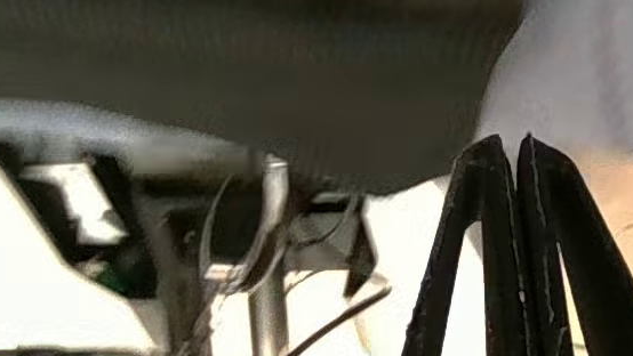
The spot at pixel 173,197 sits 0.743 m from the camera.
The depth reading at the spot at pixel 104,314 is 0.872 m.
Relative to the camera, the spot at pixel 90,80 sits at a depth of 0.162 m.
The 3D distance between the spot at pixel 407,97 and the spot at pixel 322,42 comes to 0.020 m.
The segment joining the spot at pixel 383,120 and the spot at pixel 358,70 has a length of 0.014 m.
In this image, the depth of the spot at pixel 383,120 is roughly 0.151 m.
